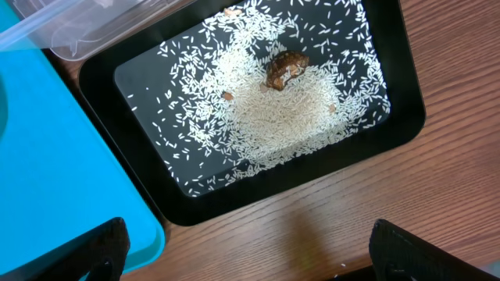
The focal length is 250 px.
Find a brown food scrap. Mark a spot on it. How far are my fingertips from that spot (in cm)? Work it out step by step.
Where the fingertips would meet: pixel (247, 232), depth ≈ 9.5 cm
Brown food scrap: pixel (289, 63), depth ≈ 22.9 cm
Forward = object depth - fingertip depth = 22.9 - 9.5 = 13.4 cm
Right of the fingertips ≈ 3.8 cm
Down from the fingertips ≈ -10.3 cm
Distance = sqrt(forward^2 + right^2 + down^2) = sqrt(13.4^2 + 3.8^2 + (-10.3)^2) = 17.3 cm
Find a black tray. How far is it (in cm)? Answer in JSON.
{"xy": [186, 210], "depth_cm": 28.7}
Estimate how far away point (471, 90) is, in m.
0.258
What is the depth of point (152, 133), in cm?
27.5
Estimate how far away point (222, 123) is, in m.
0.269
